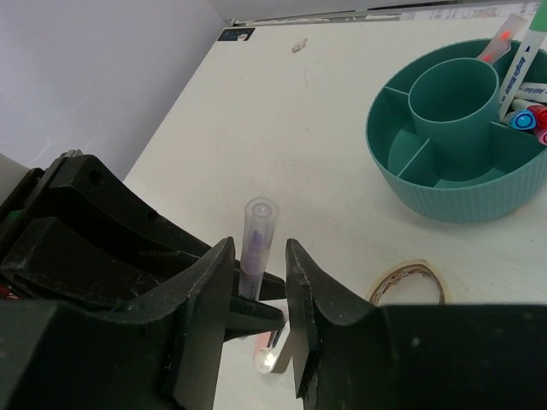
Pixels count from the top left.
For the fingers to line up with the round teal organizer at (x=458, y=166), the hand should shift 0.170 meters right.
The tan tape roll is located 0.224 meters from the end effector's fingertips.
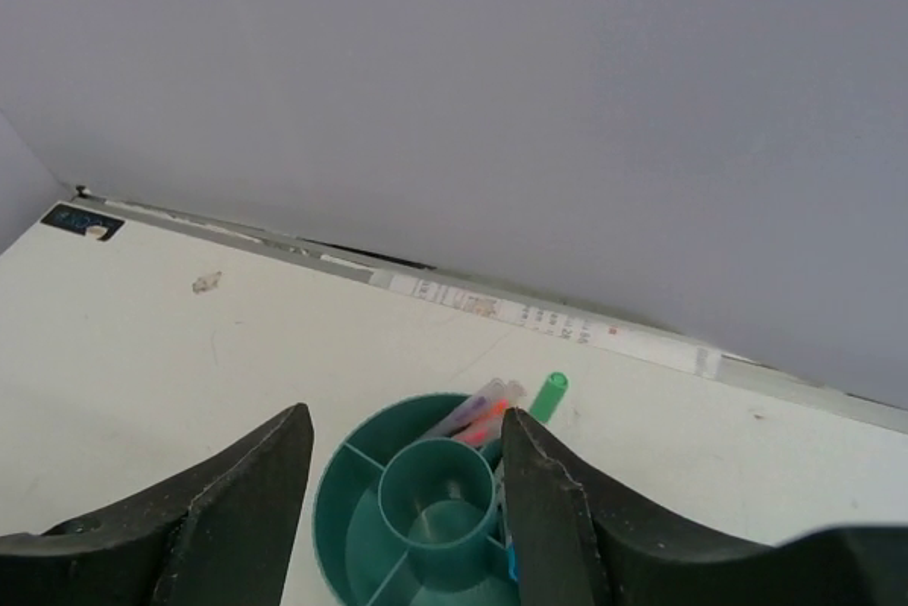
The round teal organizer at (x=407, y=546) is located 0.175 meters from the end effector's fingertips.
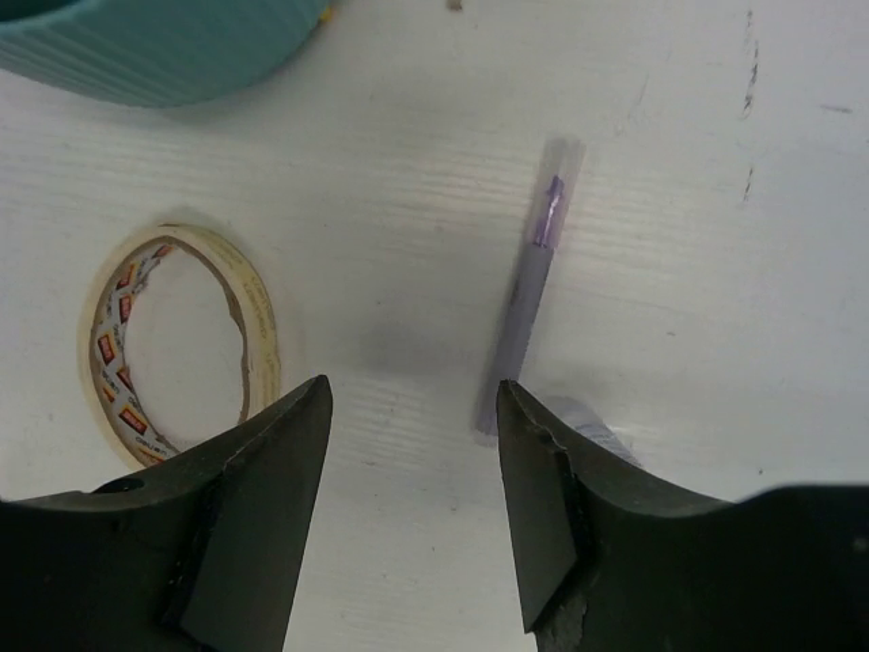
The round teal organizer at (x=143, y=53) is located 0.113 meters from the end effector's fingertips.
